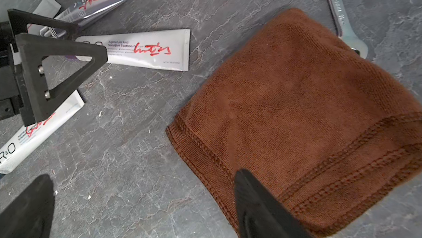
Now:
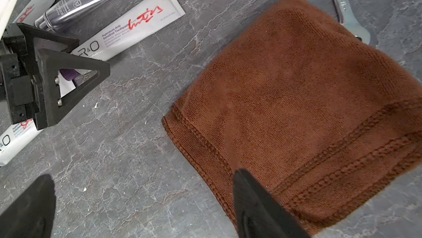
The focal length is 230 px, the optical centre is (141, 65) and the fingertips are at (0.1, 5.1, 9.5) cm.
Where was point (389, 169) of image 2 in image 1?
[387, 180]
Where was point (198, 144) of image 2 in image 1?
[202, 154]
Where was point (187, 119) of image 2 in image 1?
[191, 130]
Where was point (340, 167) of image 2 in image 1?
[340, 178]
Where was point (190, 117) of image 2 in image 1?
[194, 128]
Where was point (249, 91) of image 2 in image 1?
[251, 102]
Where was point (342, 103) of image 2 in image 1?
[341, 115]
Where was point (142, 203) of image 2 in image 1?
[146, 211]
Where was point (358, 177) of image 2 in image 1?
[357, 187]
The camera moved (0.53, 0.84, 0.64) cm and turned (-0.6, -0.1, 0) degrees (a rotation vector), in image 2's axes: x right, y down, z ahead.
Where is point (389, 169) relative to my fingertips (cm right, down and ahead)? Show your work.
Same point in image 1: (387, 180)
Lens distortion: small
Without the rotation = (387, 180) rotated by (0.6, 0.1, 0) degrees = (387, 177)
Parallax in y = 177 - 169 = 8 px, too small to triangulate
Depth by eye: about 16.7 cm
Right of the camera: about 18.1 cm
Down from the camera: about 7.1 cm
From the fingertips = (right, down, depth) - fingertips = (18.1, 7.1, 16.7) - (0.1, 5.1, 9.5) = (18.0, 2.0, 7.2) cm
If I closed now, would that point be between the fingertips? no
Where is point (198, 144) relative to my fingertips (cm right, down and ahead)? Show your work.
Same point in image 1: (202, 154)
Lens distortion: small
Without the rotation = (202, 154) rotated by (0.6, 0.1, 0) degrees = (202, 151)
Parallax in y = 151 - 144 = 7 px, too small to triangulate
Depth by eye: about 22.0 cm
Right of the camera: about 5.5 cm
Down from the camera: about 7.0 cm
From the fingertips = (right, down, depth) - fingertips = (5.5, 7.0, 22.0) - (0.1, 5.1, 9.5) = (5.4, 1.9, 12.5) cm
If I closed now, would that point be between the fingertips? no
